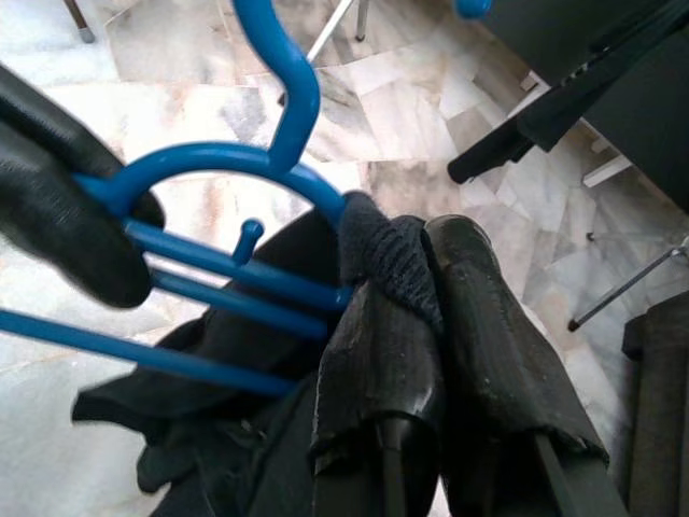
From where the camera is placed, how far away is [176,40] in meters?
1.080

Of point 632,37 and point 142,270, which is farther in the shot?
point 632,37

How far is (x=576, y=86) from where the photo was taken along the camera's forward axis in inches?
34.76

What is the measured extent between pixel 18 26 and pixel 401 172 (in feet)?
3.096

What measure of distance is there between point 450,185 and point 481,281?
128.2 cm

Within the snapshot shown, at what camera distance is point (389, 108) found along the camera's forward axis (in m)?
1.313

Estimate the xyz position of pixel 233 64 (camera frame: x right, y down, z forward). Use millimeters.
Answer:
(-289, -492, 1127)

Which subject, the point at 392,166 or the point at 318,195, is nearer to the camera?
the point at 318,195

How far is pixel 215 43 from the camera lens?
1.130 metres

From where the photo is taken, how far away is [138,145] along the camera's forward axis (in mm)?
943

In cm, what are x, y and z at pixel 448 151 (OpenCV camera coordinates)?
(32.1, -31.8, 135.2)

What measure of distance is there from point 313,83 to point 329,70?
1277 mm

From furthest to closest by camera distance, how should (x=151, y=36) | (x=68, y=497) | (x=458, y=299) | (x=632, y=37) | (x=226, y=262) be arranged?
(x=151, y=36) > (x=632, y=37) > (x=68, y=497) > (x=226, y=262) > (x=458, y=299)

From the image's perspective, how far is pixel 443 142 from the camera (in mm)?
1358

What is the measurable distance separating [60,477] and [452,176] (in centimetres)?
110.6

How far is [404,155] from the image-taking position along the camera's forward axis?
1.264 meters

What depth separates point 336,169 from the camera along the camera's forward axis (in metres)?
1.138

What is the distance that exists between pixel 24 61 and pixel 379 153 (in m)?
0.840

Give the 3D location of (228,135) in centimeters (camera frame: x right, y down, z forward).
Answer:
(-27.7, -28.3, 104.1)

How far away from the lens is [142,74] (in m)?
1.008

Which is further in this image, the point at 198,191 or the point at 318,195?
the point at 198,191

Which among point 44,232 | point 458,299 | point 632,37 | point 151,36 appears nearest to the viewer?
point 458,299
